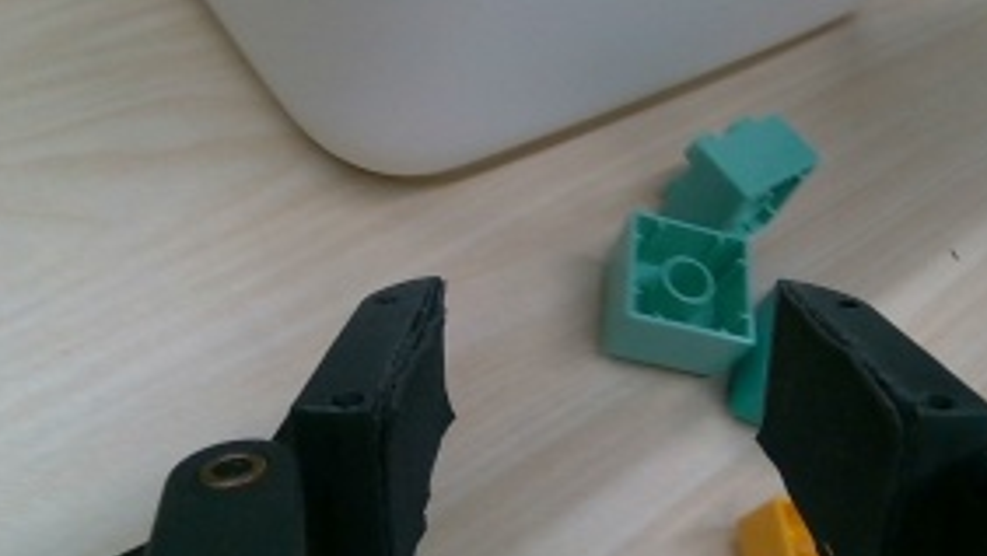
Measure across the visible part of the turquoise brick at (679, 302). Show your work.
True size: about 3.5 cm
Opposite edges: (668, 364), (694, 230)
Size in the image = sqrt((694 - 668)^2 + (364 - 230)^2) = 136 px
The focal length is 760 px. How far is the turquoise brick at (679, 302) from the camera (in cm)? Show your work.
Distance = focal length * true size / size in the image = 760 * 3.5 / 136 = 19.6 cm
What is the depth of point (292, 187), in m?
0.19
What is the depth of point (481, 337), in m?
0.18
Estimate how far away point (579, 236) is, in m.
0.21
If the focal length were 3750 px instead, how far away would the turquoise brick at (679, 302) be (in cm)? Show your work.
Distance = focal length * true size / size in the image = 3750 * 3.5 / 136 = 96.5 cm
